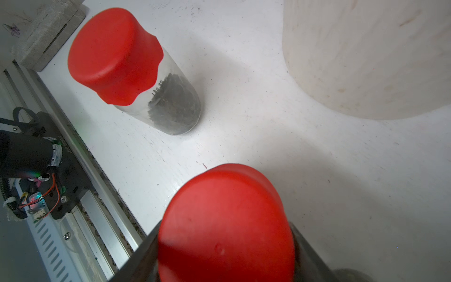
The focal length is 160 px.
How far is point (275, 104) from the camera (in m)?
0.21
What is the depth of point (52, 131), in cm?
28.7
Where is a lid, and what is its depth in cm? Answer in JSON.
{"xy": [114, 59], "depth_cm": 11.1}
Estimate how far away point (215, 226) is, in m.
0.06
